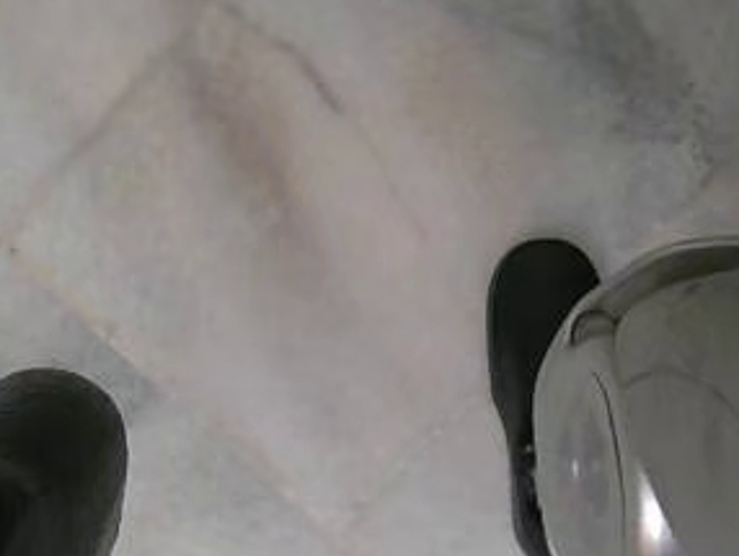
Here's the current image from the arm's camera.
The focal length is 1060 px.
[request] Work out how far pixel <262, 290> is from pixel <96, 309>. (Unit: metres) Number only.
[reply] 0.098
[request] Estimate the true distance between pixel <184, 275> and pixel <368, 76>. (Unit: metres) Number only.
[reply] 0.155
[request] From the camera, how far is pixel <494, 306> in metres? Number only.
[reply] 0.598
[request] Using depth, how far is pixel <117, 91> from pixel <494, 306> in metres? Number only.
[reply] 0.248
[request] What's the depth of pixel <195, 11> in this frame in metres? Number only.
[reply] 0.611
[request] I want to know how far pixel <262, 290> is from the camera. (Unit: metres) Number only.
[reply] 0.613
